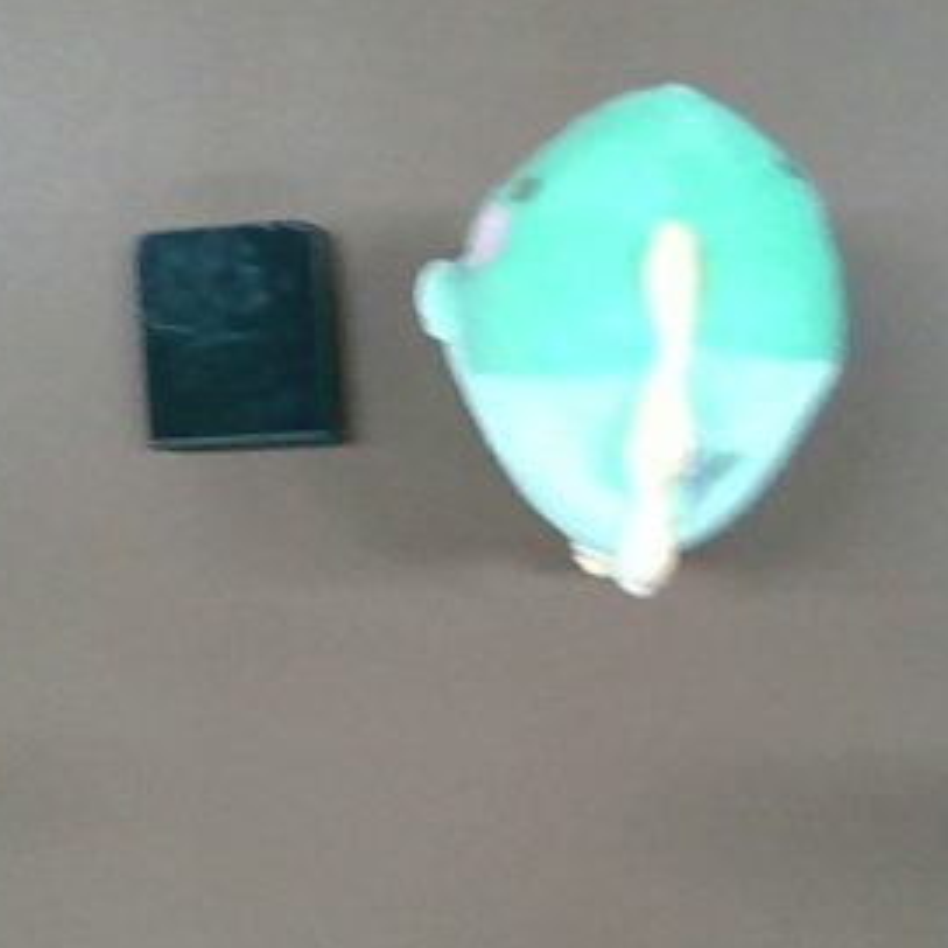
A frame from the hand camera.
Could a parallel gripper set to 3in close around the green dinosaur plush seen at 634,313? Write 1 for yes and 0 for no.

0

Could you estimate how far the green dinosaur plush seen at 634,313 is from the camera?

34cm

